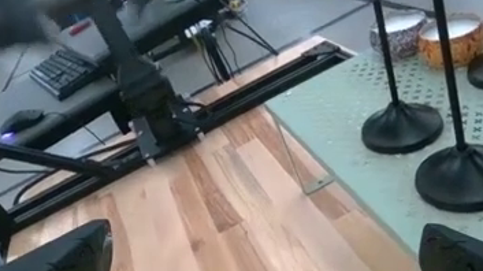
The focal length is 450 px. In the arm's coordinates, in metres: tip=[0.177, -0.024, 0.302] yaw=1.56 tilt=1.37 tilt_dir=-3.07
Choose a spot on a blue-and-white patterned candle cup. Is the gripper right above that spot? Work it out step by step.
Blue-and-white patterned candle cup: at (404, 23)
Spot straight below the gripper: below the picture
Error right in the picture ≈ 0.143 m
Error up in the picture ≈ 0.392 m
Picture right, in the arm's axes = (cos(yaw), sin(yaw)) = (cos(1.56), sin(1.56)) = (0.011, 1.000)
Picture up, in the arm's axes = (-sin(yaw), cos(yaw)) = (-1.000, 0.011)
Move = error right × picture right + error up × picture up = 0.143 × (0.011, 1.000) + 0.392 × (-1.000, 0.011) = (-0.390, 0.147) m
New position = tip + move = (0.177, -0.024) + (-0.390, 0.147) = (-0.213, 0.123) m
Length of the move = √((-0.390)² + 0.147²) = 0.417 m
Lined up (within 0.02 m)? 0.417 ≥ 0.02, so no
